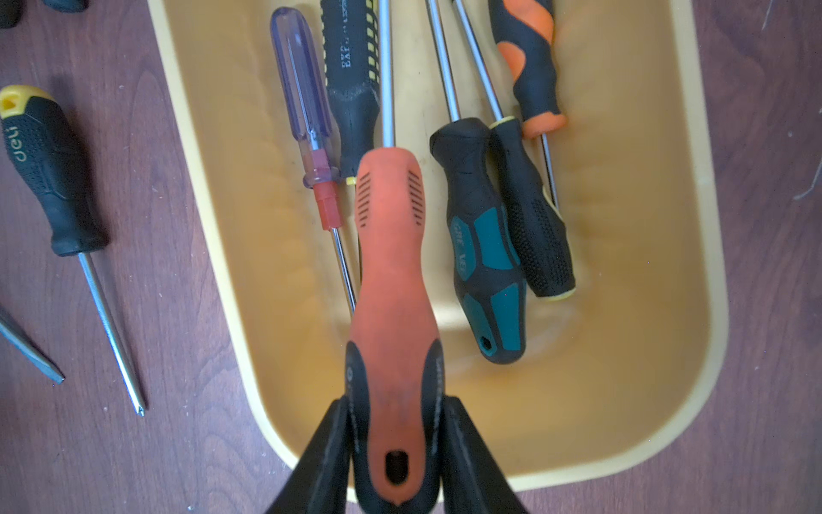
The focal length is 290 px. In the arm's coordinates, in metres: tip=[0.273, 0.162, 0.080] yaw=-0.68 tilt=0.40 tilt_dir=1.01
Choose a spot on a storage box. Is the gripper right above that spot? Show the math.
Storage box: at (666, 356)
Where the gripper would land: (399, 417)
Gap right in the picture ≈ 0.096 m
Gap up in the picture ≈ 0.016 m
Picture right, in the arm's axes = (cos(yaw), sin(yaw)) = (cos(-0.68), sin(-0.68)) = (0.778, -0.629)
Picture up, in the arm's axes = (-sin(yaw), cos(yaw)) = (0.629, 0.778)
Move = gap right · picture right + gap up · picture up = 0.096 · (0.778, -0.629) + 0.016 · (0.629, 0.778) = (0.085, -0.048) m
Goal = tip + move = (0.273, 0.162) + (0.085, -0.048) = (0.358, 0.114) m
Distance to move = √(0.085² + (-0.048)²) = 0.098 m
Lined up (within 0.02 m)? 0.098 ≥ 0.02, so no
